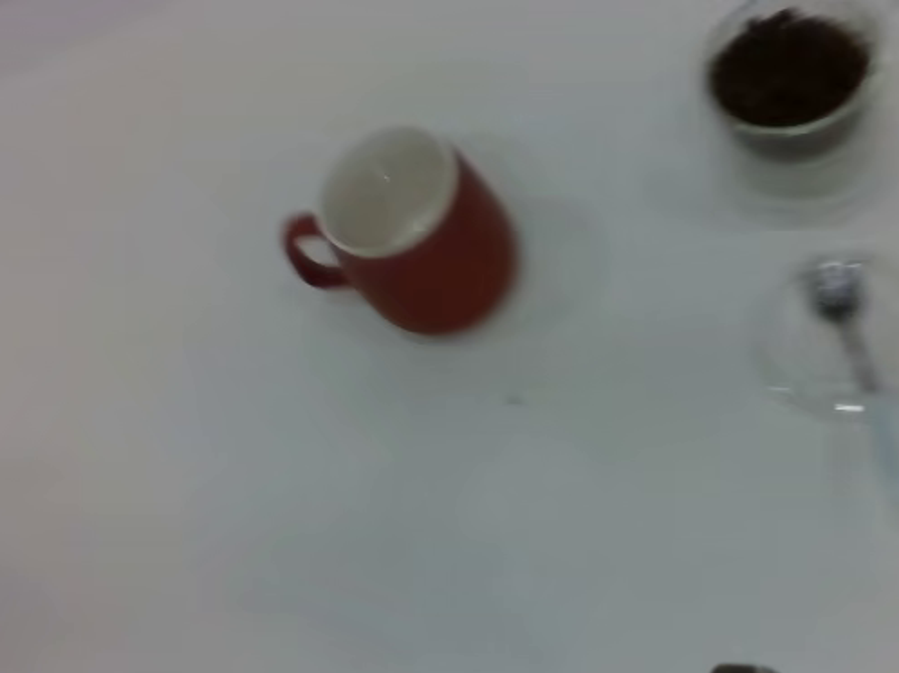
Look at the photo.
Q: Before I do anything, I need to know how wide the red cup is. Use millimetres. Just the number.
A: 110
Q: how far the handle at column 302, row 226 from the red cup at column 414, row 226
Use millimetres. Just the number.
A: 103
